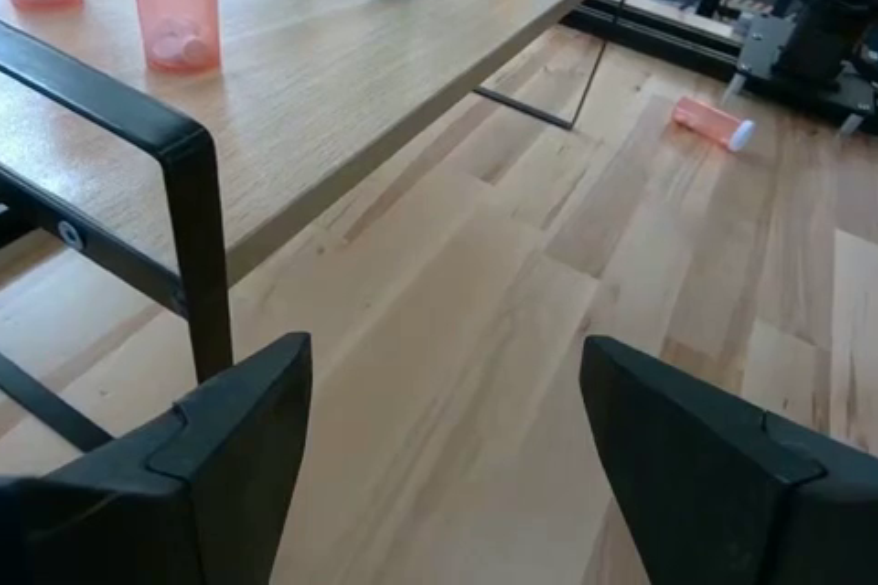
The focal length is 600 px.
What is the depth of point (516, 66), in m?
0.557
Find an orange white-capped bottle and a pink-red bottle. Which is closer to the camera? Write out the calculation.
Orange white-capped bottle: pixel (732, 130), depth ≈ 49.2 cm
Pink-red bottle: pixel (187, 35), depth ≈ 17.6 cm
Compare the depths: 17.6 < 49.2
Closer to the camera: pink-red bottle
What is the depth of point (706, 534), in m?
0.071
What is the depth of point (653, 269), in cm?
36.9
